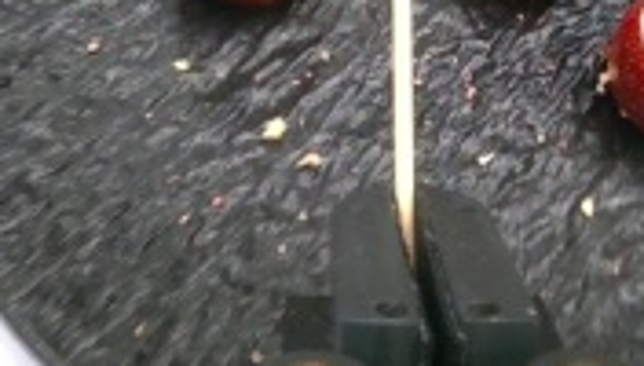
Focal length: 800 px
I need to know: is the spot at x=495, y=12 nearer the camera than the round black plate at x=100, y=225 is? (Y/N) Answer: N
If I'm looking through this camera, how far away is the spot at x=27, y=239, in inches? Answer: Around 5.2 inches
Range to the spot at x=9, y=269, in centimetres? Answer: Around 12.8 centimetres
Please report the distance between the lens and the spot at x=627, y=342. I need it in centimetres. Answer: Around 13.8 centimetres
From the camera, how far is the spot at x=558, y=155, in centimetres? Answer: Around 15.7 centimetres
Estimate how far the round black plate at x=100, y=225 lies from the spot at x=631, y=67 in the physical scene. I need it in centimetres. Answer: Around 10.0 centimetres
